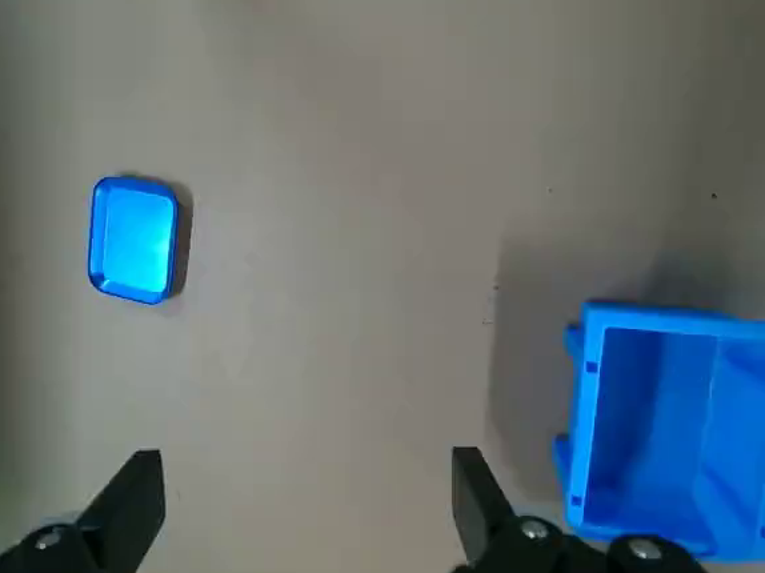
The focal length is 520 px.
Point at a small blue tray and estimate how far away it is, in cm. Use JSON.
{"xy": [135, 211], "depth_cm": 46.2}
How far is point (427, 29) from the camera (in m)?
0.381
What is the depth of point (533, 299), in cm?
38.8
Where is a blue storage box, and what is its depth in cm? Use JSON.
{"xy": [660, 457], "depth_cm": 37.6}
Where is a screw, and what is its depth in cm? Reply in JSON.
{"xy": [645, 549], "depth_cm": 8.9}
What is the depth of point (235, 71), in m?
0.426
